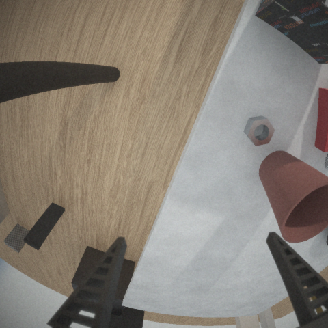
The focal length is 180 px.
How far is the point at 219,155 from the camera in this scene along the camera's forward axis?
22.5 cm

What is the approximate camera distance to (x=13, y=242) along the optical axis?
1465 millimetres

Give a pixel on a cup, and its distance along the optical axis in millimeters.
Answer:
(291, 188), 142 millimeters

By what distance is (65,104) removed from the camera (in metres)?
1.000

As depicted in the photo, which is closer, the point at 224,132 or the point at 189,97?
the point at 224,132

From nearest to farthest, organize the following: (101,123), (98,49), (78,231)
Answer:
(98,49)
(101,123)
(78,231)

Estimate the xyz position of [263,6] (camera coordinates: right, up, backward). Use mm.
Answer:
(101, 168, -116)

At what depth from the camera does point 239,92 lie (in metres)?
0.187

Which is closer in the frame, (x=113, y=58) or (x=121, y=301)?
(x=113, y=58)

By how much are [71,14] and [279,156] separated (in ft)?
4.179

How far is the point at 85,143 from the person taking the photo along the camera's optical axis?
43.71 inches

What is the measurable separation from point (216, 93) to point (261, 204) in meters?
0.188

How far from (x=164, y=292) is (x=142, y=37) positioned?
43.97 inches

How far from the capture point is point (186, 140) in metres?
1.040

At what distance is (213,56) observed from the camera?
2.656 feet

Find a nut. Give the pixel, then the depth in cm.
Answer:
[265, 134], 19.8 cm

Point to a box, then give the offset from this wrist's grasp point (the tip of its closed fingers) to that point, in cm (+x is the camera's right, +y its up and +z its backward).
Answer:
[321, 34], offset (13.2, 16.8, -1.0)

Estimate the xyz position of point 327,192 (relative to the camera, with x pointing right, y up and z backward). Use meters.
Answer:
(0.189, -0.035, -0.145)

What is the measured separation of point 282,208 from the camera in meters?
0.144

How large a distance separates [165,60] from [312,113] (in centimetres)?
84.4
